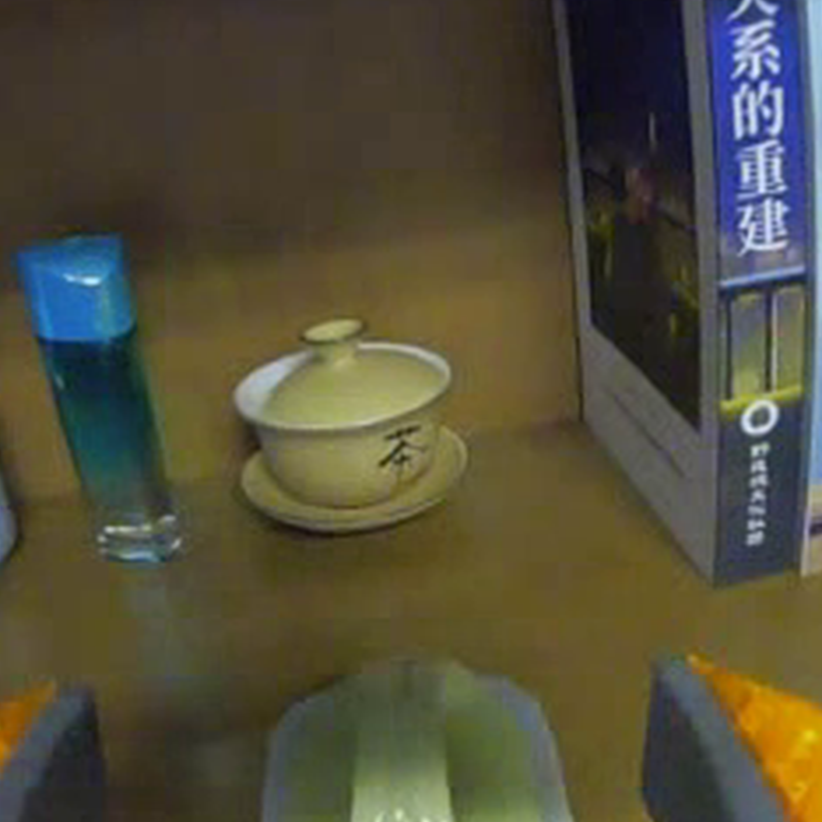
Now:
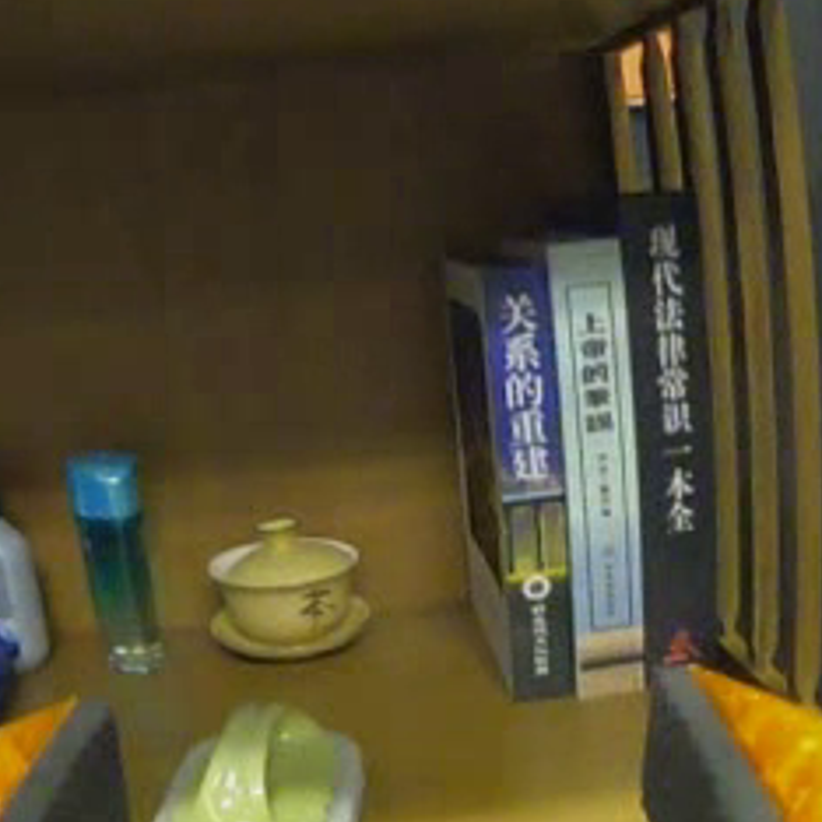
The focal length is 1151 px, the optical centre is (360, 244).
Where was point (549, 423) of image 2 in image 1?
[793, 162]
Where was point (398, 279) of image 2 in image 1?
out of view
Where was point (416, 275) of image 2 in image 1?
out of view
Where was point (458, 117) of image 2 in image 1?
out of view
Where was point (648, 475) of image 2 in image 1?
out of view
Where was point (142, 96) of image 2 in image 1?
out of view
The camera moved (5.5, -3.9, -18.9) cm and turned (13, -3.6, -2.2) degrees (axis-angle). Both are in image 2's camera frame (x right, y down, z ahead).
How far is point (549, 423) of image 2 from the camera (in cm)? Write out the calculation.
Same point in image 1: (793, 162)
Lens distortion: too large to triangulate
Estimated depth ≈ 47.1 cm
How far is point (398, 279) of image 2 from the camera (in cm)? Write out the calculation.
Same point in image 1: out of view, so can't triangulate
Estimated depth ≈ 62.3 cm
